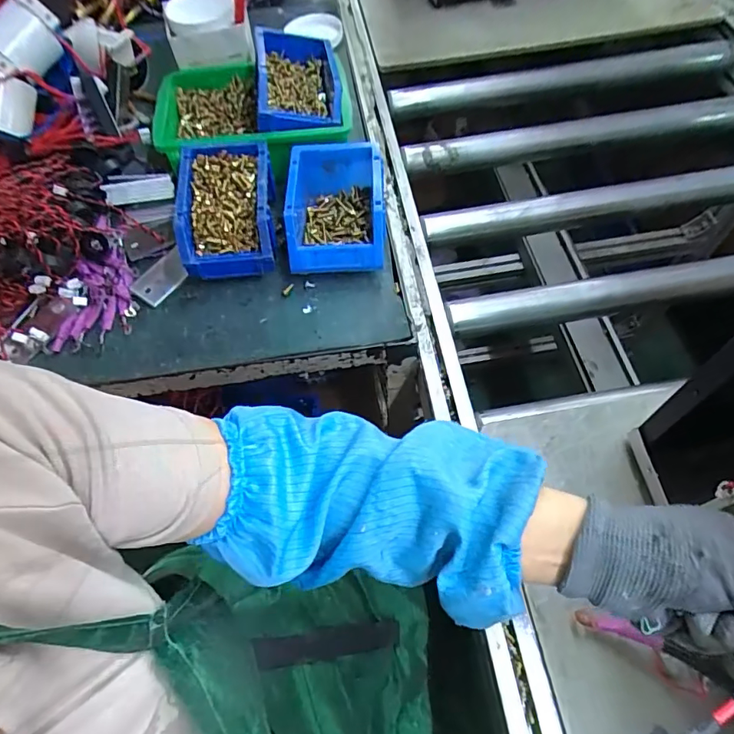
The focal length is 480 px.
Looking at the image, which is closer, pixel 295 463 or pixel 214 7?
pixel 295 463

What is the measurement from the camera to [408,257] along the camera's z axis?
60.9cm

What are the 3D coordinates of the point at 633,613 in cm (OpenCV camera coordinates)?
(14.9, 13.8, 26.9)

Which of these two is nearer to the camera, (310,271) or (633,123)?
(310,271)

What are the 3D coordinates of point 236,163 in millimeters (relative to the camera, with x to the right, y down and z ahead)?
(-156, -243, 575)

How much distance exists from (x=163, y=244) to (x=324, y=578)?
44.9cm

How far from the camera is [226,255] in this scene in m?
0.537

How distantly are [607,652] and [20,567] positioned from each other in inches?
16.14

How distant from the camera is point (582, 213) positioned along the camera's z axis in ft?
2.231

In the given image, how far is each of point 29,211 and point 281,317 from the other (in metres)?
0.288

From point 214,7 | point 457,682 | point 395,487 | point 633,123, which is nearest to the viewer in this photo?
point 395,487

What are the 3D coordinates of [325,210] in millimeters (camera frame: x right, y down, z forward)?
(-53, -197, 606)

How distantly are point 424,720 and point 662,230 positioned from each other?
95.7 cm

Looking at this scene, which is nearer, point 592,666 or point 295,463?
point 295,463

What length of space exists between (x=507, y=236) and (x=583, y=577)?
0.525m

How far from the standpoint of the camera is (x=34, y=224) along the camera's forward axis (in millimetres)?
513

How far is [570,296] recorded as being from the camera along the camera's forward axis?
1.928ft

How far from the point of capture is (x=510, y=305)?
0.589 m

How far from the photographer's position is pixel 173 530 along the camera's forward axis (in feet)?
0.836

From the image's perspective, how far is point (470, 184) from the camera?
31.27 inches

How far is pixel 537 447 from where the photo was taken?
48.0 cm

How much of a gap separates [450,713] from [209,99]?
2.721 feet

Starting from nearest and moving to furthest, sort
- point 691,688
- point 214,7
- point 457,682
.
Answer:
1. point 691,688
2. point 457,682
3. point 214,7
